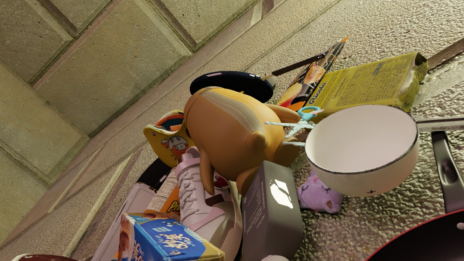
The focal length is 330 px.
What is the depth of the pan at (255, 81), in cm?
73.9
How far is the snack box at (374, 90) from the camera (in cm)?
53.1
